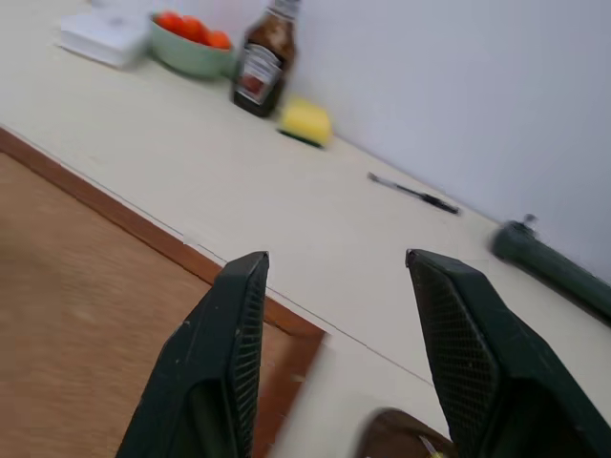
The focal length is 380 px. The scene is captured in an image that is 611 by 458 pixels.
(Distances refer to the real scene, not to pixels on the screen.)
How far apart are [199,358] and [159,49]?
59.0cm

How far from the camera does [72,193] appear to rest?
0.832 feet

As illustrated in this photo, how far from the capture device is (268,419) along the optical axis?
0.182 m

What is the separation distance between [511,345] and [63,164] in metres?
0.326

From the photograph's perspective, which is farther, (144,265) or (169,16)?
(169,16)

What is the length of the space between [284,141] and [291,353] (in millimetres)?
354

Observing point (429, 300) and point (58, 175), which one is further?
point (58, 175)

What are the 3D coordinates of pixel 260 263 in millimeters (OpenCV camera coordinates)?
(-10, 8, 92)

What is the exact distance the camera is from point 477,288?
0.074 m

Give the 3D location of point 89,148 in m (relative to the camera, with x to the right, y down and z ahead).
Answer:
(-0.182, -0.070, 0.322)

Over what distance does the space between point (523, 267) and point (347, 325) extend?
34.4 centimetres

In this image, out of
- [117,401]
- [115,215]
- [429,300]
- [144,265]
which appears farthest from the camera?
[115,215]

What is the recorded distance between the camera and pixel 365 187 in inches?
19.82

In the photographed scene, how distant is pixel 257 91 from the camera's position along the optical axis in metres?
0.538

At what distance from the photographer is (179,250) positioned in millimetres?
250

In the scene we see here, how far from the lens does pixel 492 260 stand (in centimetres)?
48.2

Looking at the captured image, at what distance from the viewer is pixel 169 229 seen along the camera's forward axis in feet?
0.921

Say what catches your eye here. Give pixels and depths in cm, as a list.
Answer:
- dark red-brown tray (386,431): 20.3 cm
